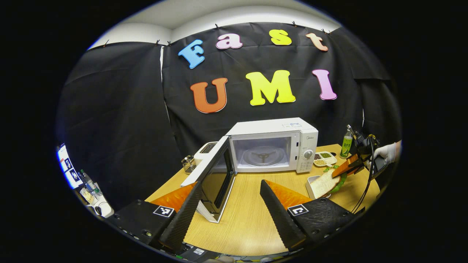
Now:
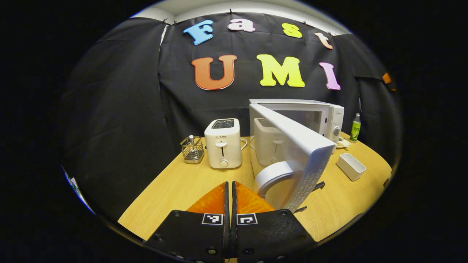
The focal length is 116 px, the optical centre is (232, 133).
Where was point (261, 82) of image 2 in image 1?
[251, 102]
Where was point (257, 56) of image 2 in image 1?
[246, 75]
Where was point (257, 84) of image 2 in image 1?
[247, 105]
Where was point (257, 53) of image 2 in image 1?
[246, 72]
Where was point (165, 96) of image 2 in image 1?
[173, 119]
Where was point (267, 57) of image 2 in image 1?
[256, 74]
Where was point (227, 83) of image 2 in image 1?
[221, 105]
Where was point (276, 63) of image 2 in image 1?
[264, 80]
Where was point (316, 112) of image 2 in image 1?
[287, 137]
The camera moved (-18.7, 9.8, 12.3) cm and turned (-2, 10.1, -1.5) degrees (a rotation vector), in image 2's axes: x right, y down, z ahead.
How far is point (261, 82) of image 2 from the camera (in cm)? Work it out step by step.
In image 1: (251, 102)
Lens distortion: too large to triangulate
Estimated depth ≈ 67.7 cm
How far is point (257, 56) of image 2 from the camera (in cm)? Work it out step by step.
In image 1: (246, 75)
Lens distortion: too large to triangulate
Estimated depth ≈ 62.1 cm
